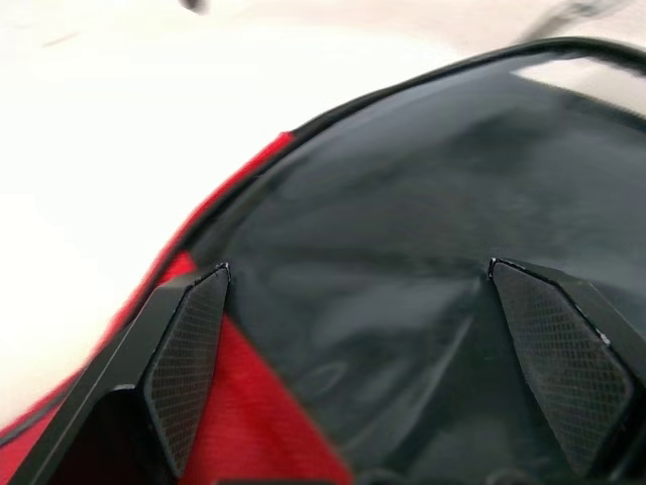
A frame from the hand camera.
* **lens-to-spot at pixel column 392, row 418 distance:** 0.084m
* **depth of the spot at pixel column 279, row 158:** 0.121m
* **estimated depth of the spot at pixel column 607, row 336:** 0.063m
* **depth of the spot at pixel column 432, row 254:** 0.108m
* **the spot at pixel column 273, row 211 distance to camera:** 0.112m
* **range to the spot at pixel column 377, row 105:** 0.134m
* **depth to the spot at pixel column 198, row 386:** 0.075m
* **Distance (the spot at pixel column 607, row 336, the spot at pixel column 432, row 254):** 0.049m
